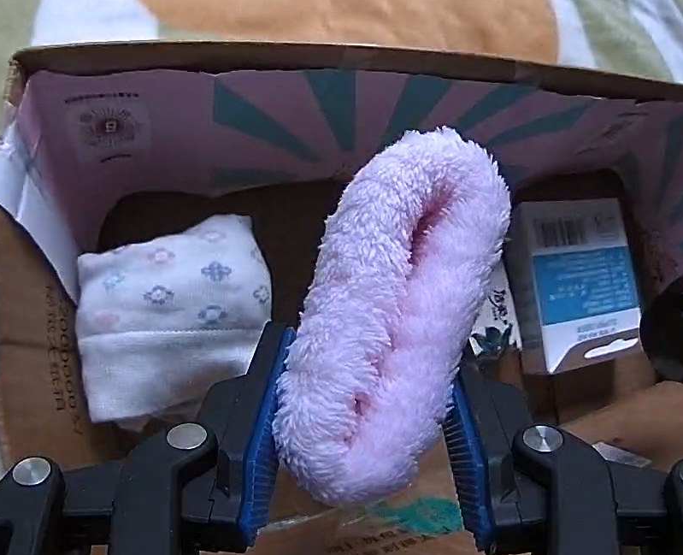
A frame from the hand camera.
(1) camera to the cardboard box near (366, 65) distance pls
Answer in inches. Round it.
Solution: Looks like 7 in.
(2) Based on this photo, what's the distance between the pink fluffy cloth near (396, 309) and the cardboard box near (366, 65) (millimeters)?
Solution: About 107 mm.
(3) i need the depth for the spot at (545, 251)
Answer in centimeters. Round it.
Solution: About 27 cm from the camera.
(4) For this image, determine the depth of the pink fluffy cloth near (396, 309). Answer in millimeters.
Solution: It's 99 mm away.
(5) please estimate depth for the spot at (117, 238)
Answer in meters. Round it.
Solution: Depth: 0.23 m.
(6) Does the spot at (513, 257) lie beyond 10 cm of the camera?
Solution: Yes
